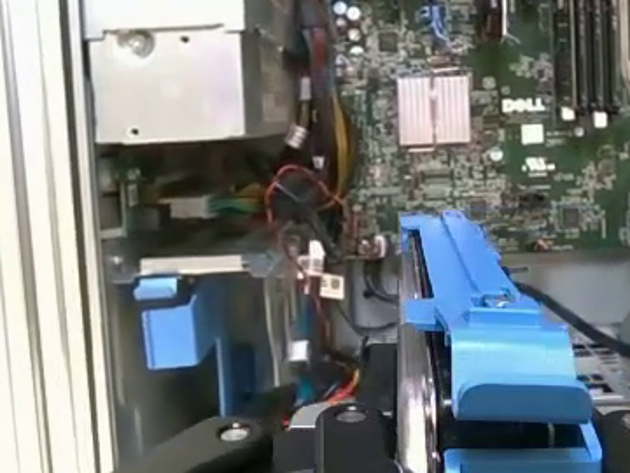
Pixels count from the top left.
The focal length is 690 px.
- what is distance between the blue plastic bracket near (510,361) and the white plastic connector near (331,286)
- 311mm.
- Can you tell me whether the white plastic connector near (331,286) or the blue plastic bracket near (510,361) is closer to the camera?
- The blue plastic bracket.
